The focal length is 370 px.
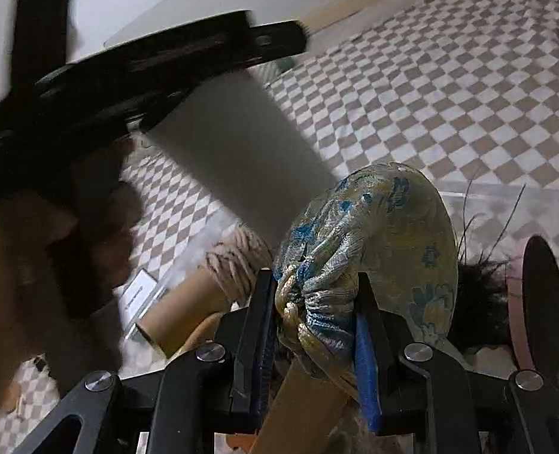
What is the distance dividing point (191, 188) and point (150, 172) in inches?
11.31

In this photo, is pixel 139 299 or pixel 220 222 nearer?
pixel 139 299

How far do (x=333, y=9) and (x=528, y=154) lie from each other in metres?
0.916

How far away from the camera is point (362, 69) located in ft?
2.773

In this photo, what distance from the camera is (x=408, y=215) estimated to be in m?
0.133

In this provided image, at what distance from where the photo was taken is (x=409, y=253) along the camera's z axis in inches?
5.39

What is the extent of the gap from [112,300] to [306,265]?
3.67 inches

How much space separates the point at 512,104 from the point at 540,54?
17.4 cm

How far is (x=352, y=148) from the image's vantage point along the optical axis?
666 millimetres

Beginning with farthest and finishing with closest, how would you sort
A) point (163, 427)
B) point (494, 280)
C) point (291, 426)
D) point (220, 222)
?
point (220, 222), point (291, 426), point (494, 280), point (163, 427)

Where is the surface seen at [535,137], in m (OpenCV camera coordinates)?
(0.380, -0.126, 0.444)

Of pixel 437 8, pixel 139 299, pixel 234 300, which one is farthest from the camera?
pixel 437 8

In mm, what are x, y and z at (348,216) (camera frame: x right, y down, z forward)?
(22, -3, 119)

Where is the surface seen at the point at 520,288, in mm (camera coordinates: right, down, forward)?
(126, 36, 164)

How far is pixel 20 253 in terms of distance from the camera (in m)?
0.122

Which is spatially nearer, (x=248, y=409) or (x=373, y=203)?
(x=248, y=409)

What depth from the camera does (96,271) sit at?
5.70 inches

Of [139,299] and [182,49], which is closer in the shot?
[182,49]

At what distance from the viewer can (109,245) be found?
0.147 m

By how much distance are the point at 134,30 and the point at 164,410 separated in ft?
4.188

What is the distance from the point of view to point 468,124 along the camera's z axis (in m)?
0.540

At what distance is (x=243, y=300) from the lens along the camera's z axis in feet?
1.043

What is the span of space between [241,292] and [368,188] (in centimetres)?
21.4
